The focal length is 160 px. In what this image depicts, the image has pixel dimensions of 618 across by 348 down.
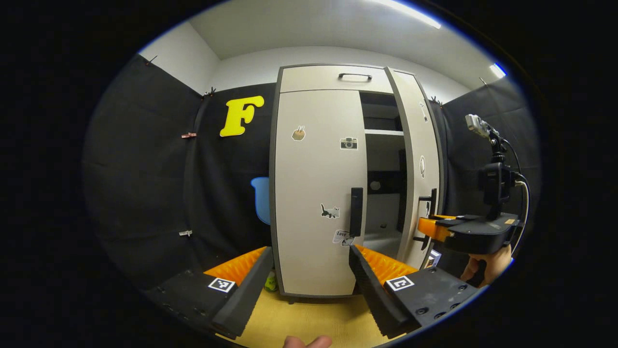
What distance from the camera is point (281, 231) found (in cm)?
42.4

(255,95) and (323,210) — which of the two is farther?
(255,95)

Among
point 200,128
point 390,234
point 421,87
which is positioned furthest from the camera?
point 200,128

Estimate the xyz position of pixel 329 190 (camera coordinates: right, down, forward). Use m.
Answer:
(0.059, 0.042, 0.413)

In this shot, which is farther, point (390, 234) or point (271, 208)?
point (390, 234)

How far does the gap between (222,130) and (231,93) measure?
1.186ft

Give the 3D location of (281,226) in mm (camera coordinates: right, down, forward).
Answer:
(-76, 166, 424)

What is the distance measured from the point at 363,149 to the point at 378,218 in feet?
1.52

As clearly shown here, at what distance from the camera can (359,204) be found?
0.37 meters

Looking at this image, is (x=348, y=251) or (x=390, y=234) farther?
(x=390, y=234)

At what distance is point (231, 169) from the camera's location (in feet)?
2.75

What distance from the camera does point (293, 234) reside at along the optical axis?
1.379 feet

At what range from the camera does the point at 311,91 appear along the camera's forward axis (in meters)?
0.43

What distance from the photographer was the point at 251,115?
0.85 m

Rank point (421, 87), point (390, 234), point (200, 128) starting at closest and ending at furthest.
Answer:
point (421, 87) < point (390, 234) < point (200, 128)

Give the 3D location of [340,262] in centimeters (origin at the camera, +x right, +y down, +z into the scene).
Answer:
(10.2, 30.1, 40.4)

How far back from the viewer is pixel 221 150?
845 millimetres

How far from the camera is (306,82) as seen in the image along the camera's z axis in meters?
0.43

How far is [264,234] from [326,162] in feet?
2.17

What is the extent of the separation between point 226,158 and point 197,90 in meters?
0.77

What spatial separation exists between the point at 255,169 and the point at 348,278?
2.447ft

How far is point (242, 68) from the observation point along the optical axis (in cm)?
94.7

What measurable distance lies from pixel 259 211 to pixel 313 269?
516 millimetres
